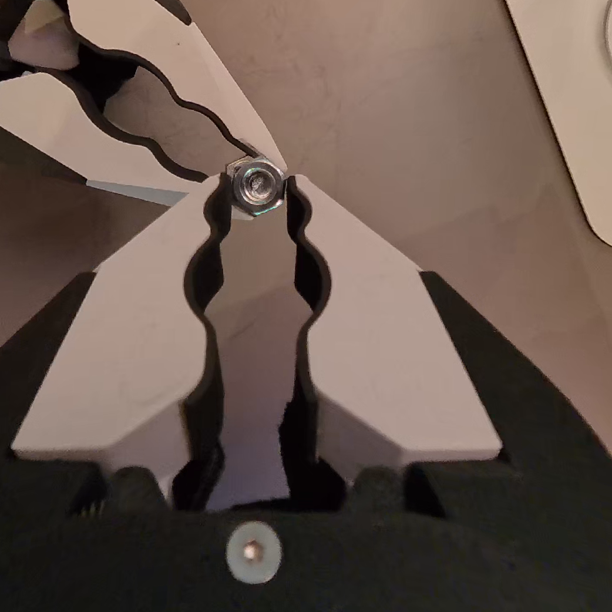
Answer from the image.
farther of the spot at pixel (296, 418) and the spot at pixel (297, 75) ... The spot at pixel (296, 418).
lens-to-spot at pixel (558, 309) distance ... 309 mm.
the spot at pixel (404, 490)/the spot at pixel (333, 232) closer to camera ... The spot at pixel (404, 490).
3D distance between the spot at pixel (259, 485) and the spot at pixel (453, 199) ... 212 mm.
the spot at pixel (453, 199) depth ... 287 mm.
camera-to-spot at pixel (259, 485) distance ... 315 mm.
